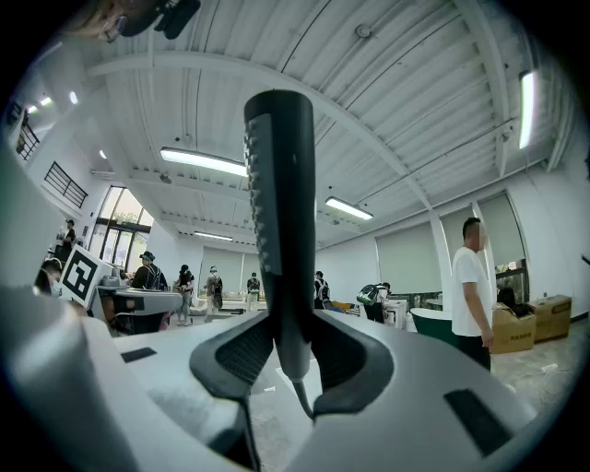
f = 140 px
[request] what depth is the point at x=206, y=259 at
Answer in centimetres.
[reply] roughly 486.3 cm
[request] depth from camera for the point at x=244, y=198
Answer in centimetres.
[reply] roughly 236.1 cm
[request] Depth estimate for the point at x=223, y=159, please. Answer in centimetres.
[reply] roughly 137.5 cm
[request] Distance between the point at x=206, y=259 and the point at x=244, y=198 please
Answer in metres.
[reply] roughly 3.852 m
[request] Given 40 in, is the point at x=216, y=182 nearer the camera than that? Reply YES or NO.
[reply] NO
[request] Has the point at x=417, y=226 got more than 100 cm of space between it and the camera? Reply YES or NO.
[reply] YES
